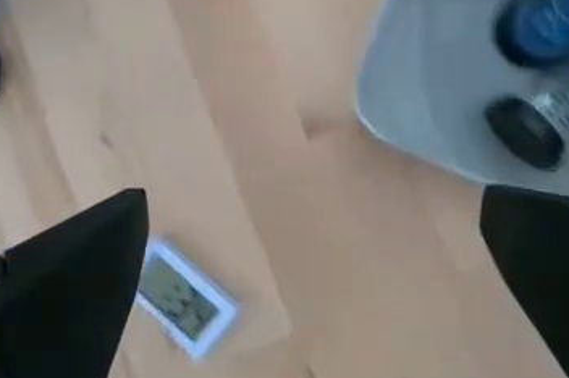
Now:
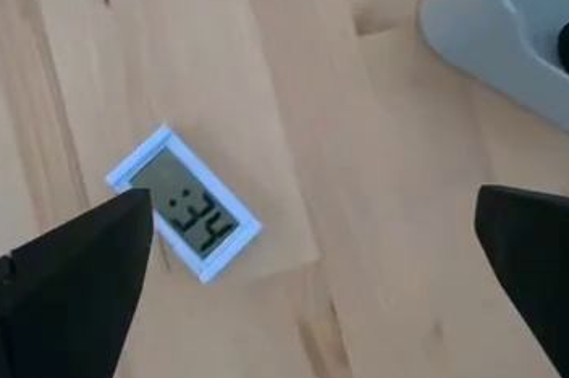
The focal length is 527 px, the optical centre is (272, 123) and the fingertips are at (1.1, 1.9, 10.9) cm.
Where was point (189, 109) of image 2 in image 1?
[176, 218]
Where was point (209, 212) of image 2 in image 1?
[196, 302]
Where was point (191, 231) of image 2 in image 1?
[184, 319]
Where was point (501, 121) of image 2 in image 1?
[446, 197]
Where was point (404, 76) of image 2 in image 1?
[352, 169]
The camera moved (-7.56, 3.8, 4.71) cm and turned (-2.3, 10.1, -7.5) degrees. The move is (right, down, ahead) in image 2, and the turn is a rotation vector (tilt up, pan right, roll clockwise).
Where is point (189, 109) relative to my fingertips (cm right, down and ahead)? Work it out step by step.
Match in image 1: (176, 218)
Lens distortion: small
With the camera's turn undone = (176, 218) rotated by (2.3, -10.1, 7.5) degrees = (66, 180)
Shift in x = 66 - 189 = -123 px
Pixels from centre = 66 - 272 = -206 px
Depth = (focal length * move right - pixels from centre * move ahead) / shift = (527 * (-7.56) - (-206) * 4.71) / (-123) = (-3984.12 - (-970.26)) / (-123) = -3013.86 / (-123) = 24.5 cm
Right of the camera = (x - centre x) * depth / focal length = (189 - 272) * 24.5 / 527 = -3.9 cm
Down from the camera = (y - centre y) * depth / focal length = (109 - 123) * 24.5 / 527 = -0.7 cm
Offset = (right, down, depth) - fingertips = (-3.9, -0.7, 24.5) - (1.1, 1.9, 10.9) = (-5.0, -2.6, 13.6) cm
Between the fingers? no
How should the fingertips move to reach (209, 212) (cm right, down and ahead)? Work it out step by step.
Match in image 1: (196, 302)
Lens distortion: small
With the camera's turn undone = (196, 302) rotated by (2.3, -10.1, 7.5) degrees = (77, 268)
Shift in x = 77 - 209 = -132 px
Pixels from centre = 77 - 272 = -195 px
Depth = (focal length * move right - pixels from centre * move ahead) / shift = (527 * (-7.56) - (-195) * 4.71) / (-132) = (-3984.12 - (-918.45)) / (-132) = -3065.67 / (-132) = 23.2 cm
Right of the camera = (x - centre x) * depth / focal length = (209 - 272) * 23.2 / 527 = -2.8 cm
Down from the camera = (y - centre y) * depth / focal length = (212 - 123) * 23.2 / 527 = 3.9 cm
Offset = (right, down, depth) - fingertips = (-2.8, 3.9, 23.2) - (1.1, 1.9, 10.9) = (-3.9, 2.0, 12.3) cm
Between the fingers? no
